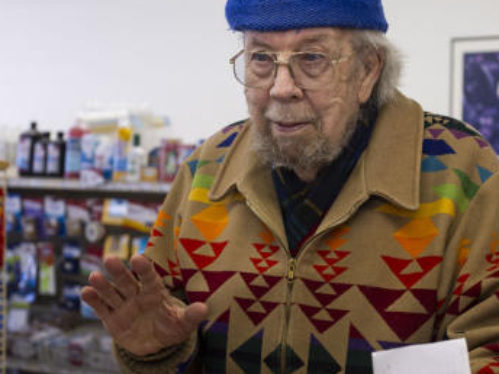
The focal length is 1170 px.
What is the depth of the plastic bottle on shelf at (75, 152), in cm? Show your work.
Edge pixels: (75, 126), (72, 178)
Physical size ≈ 27.7 cm
Size in the image = √((75 − 72)² + (178 − 126)²) = 52 px
Distance = focal length × physical size ÷ size in the image = 1170 × 27.7 ÷ 52 = 623.2 cm
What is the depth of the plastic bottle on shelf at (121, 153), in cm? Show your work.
Edge pixels: (125, 126), (119, 180)
Physical size ≈ 28.5 cm
Size in the image = √((125 − 119)² + (180 − 126)²) = 54 px
Distance = focal length × physical size ÷ size in the image = 1170 × 28.5 ÷ 54 = 617.5 cm
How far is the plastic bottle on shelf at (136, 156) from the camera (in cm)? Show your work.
Edge pixels: (139, 134), (130, 180)
Physical size ≈ 24.3 cm
Size in the image = √((139 − 130)² + (180 − 134)²) = 47 px
Distance = focal length × physical size ÷ size in the image = 1170 × 24.3 ÷ 47 = 604.9 cm
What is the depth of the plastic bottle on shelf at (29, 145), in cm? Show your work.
Edge pixels: (33, 121), (21, 176)
Physical size ≈ 31.1 cm
Size in the image = √((33 − 21)² + (176 − 121)²) = 56 px
Distance = focal length × physical size ÷ size in the image = 1170 × 31.1 ÷ 56 = 649.8 cm
